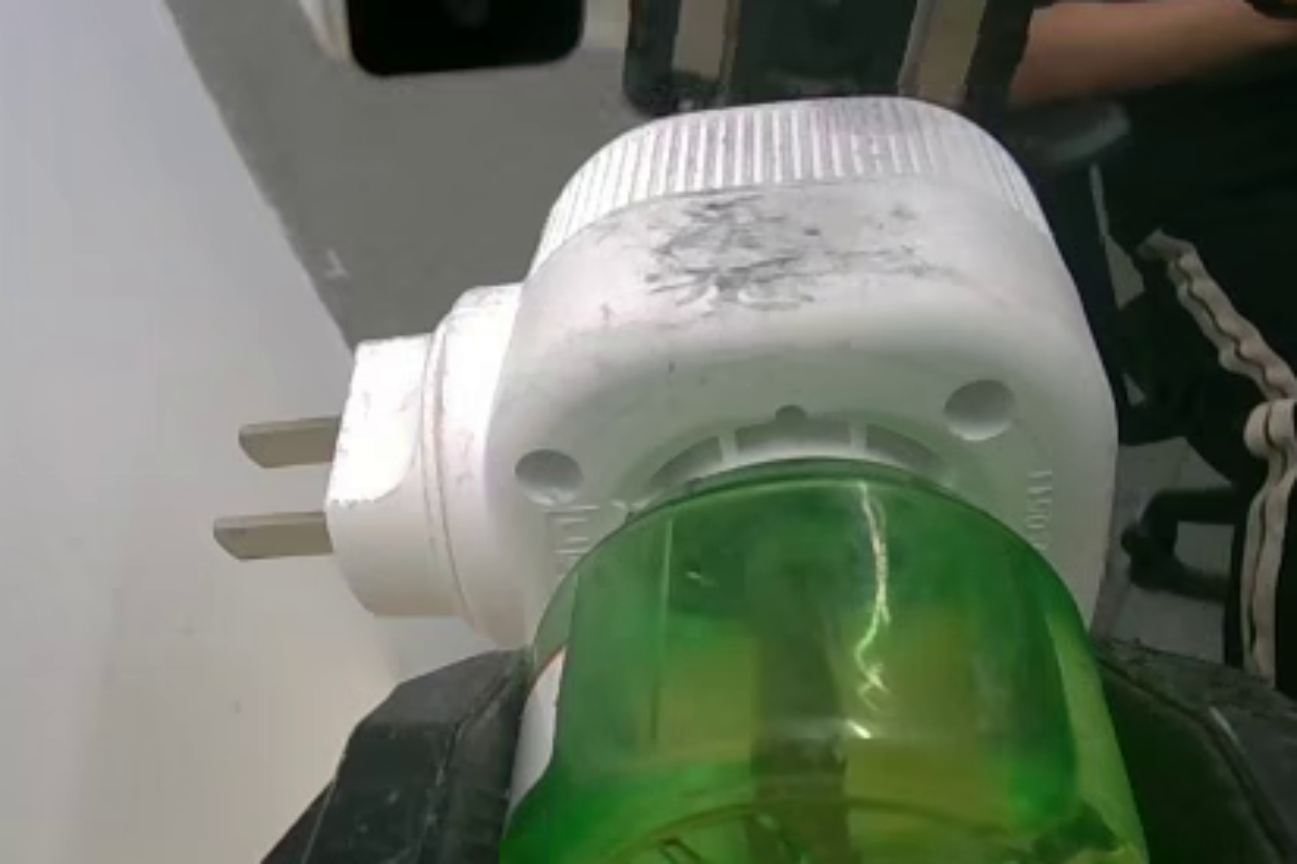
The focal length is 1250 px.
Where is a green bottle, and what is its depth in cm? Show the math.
Location: (830, 856)
Endpoints: (516, 782), (1125, 782)
Span in pixels = 1125 − 516 = 609 px
Real span ≈ 3.8 cm
Distance = focal length × real span / span in pixels = 1250 × 3.8 / 609 = 7.8 cm
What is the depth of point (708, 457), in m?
0.094
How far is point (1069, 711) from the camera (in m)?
0.076
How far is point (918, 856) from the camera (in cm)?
7.2
